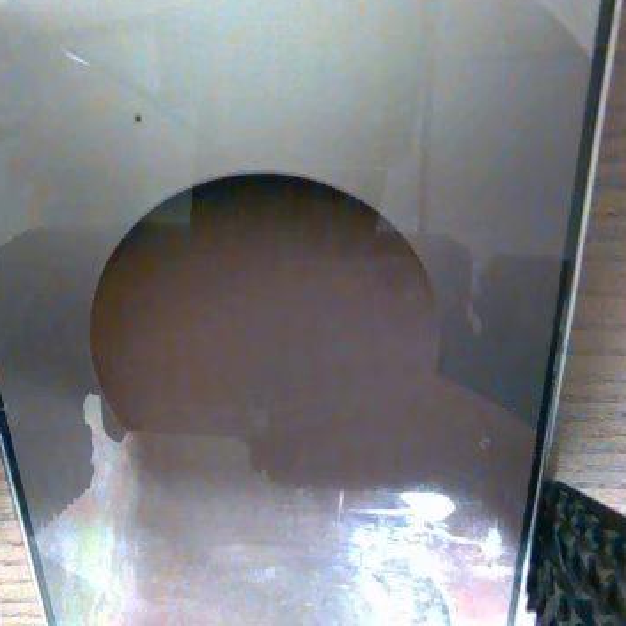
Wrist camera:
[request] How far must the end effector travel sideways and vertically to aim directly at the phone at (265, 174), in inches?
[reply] right 0.1 in and up 2.2 in
